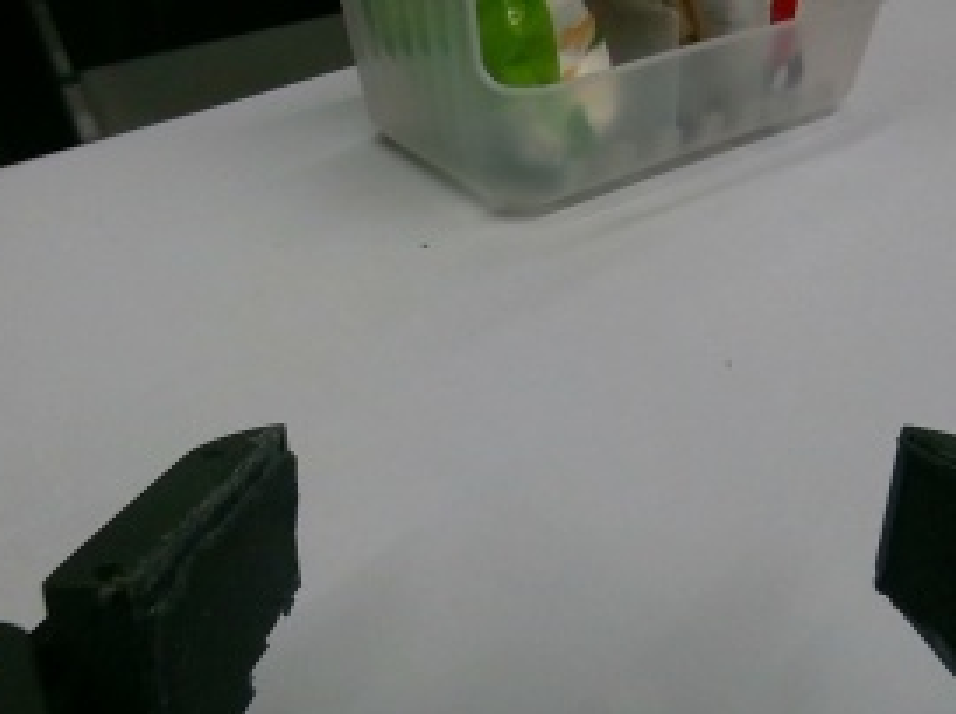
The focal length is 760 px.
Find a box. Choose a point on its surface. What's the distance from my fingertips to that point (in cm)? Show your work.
Where the fingertips would meet: pixel (586, 470), depth ≈ 11.4 cm
Box: pixel (656, 96), depth ≈ 29.5 cm
Forward = object depth − fingertip depth = 29.5 − 11.4 = 18.1 cm
Right of the fingertips ≈ 4.3 cm
Down from the fingertips ≈ -13.4 cm
Straight-line distance = √(forward² + right² + down²) = √(18.1² + 4.3² + (-13.4)²) = 22.9 cm
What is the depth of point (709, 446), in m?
0.206
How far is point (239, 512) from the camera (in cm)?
7.9
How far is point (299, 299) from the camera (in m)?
0.264
